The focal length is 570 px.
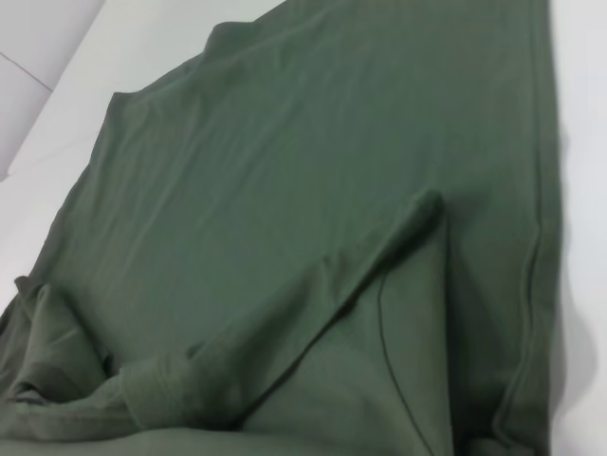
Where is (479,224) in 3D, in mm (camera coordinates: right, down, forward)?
(77, -3, 261)

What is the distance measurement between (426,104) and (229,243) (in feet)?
0.492

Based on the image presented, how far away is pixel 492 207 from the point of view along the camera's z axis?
26.2cm

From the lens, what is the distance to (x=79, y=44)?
1.105m

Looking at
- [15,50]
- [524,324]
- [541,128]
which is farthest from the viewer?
[15,50]

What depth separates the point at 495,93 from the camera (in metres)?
0.302

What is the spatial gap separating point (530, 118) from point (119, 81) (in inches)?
25.68

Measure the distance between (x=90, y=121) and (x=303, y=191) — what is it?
1.748 ft

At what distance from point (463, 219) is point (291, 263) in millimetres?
103

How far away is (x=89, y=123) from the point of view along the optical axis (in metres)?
0.783

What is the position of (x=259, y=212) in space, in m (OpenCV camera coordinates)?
(-0.032, -0.013, 0.372)

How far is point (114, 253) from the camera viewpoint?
1.486 ft

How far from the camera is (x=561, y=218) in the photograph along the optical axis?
0.238 metres

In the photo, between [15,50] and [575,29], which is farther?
[15,50]

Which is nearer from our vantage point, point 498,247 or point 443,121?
point 498,247

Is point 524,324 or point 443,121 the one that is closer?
point 524,324

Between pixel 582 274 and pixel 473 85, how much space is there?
5.37 inches

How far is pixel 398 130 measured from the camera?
1.099 feet

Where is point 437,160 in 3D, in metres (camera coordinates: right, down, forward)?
(0.068, -0.038, 0.302)

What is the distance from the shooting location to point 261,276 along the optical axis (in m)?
0.338

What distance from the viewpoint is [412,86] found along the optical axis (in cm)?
34.8

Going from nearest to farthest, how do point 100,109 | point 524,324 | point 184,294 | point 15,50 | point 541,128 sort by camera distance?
1. point 524,324
2. point 541,128
3. point 184,294
4. point 100,109
5. point 15,50

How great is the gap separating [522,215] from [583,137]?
1.70 inches
